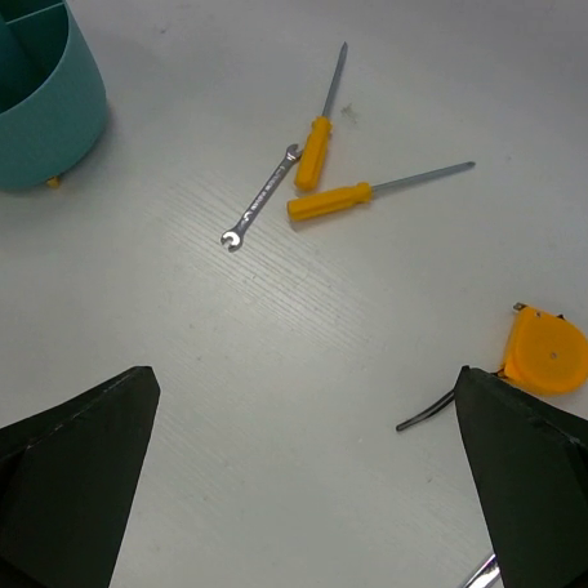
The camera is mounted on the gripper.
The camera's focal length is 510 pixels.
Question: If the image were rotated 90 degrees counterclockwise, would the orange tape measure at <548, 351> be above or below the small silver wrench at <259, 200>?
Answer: Above

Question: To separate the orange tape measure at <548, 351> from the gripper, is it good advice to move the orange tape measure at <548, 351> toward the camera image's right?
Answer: Yes

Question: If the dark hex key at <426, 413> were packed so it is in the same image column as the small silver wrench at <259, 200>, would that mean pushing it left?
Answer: Yes

